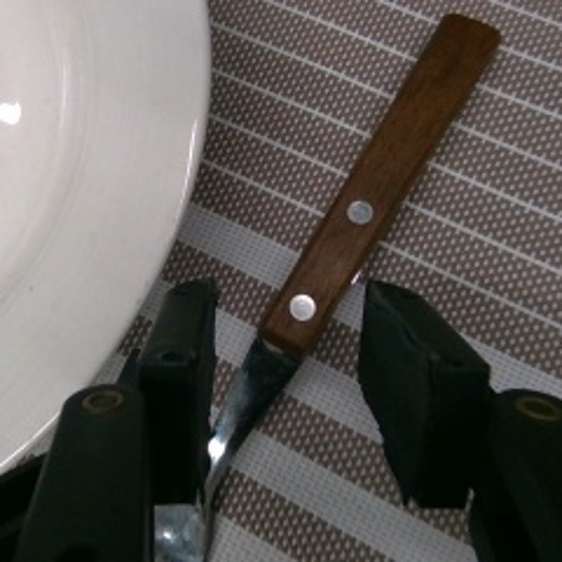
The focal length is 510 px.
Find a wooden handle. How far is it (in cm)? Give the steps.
Position in the image: (455, 59)
Edges: (354, 169), (402, 198)
Apparent size = sqrt((402 - 354)**2 + (198 - 169)**2) = 56 px
Real size ~ 1.4 cm
Depth = focal length * real size / apparent size = 510 * 1.4 / 56 = 12.8 cm
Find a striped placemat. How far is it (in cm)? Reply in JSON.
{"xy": [560, 240], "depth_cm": 13.1}
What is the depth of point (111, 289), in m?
0.106
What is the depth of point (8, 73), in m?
0.146
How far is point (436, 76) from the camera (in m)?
0.131
